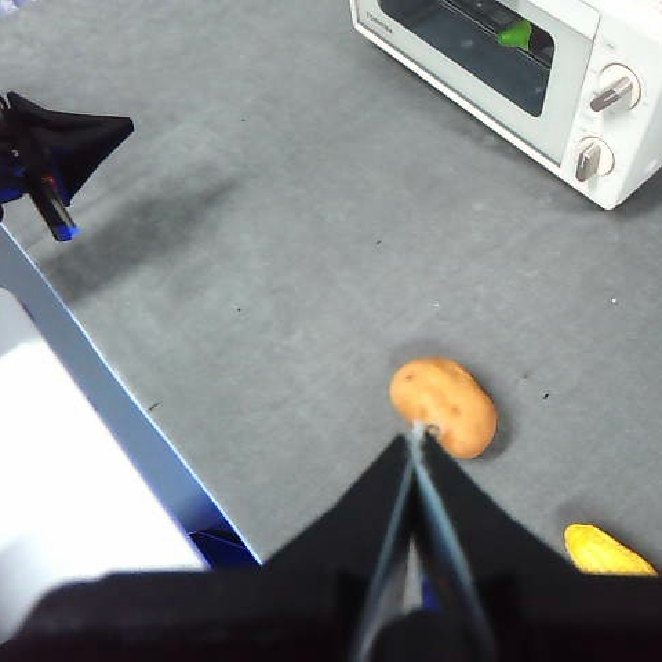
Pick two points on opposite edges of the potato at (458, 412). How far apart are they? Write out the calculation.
Actual span: about 9.0 cm
Opposite edges: (400, 367), (493, 439)
Span in the image = sqrt((493 - 400)^2 + (439 - 367)^2) = 118 px
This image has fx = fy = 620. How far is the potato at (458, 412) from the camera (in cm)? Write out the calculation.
Distance = focal length * actual span / span in the image = 620 * 9.0 / 118 = 47.3 cm
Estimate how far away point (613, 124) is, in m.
0.501
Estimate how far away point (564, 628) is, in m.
0.053
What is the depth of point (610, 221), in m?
0.602
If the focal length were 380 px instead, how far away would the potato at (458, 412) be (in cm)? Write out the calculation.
Distance = focal length * actual span / span in the image = 380 * 9.0 / 118 = 29.0 cm
